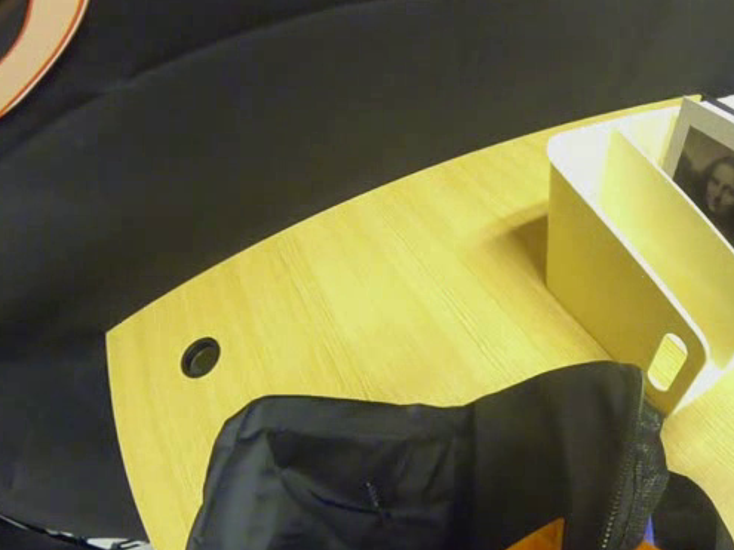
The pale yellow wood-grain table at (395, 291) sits 54.0 centimeters from the camera.
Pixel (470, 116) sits 60.8 centimeters from the camera.
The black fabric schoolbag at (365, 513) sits 32.2 centimeters from the camera.
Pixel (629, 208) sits 40.2 centimeters from the camera.
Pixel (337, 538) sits 31.0 centimeters from the camera.
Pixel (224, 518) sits 31.5 centimeters from the camera.
